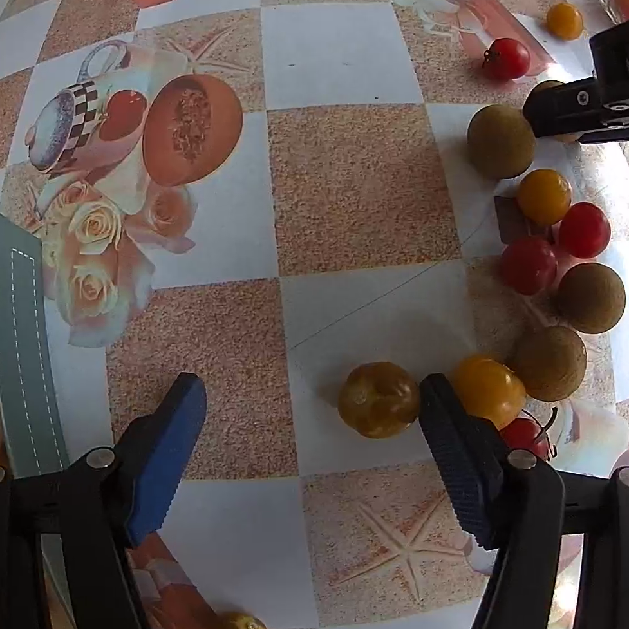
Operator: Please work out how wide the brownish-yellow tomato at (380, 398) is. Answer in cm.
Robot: 2.3 centimeters.
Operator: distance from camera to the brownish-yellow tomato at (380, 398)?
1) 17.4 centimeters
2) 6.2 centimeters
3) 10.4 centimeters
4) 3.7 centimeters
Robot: 3
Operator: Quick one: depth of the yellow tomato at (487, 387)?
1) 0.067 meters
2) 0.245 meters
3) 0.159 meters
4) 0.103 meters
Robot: 4
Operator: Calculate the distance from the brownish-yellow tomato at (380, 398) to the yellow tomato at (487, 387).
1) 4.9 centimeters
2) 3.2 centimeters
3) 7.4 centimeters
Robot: 2
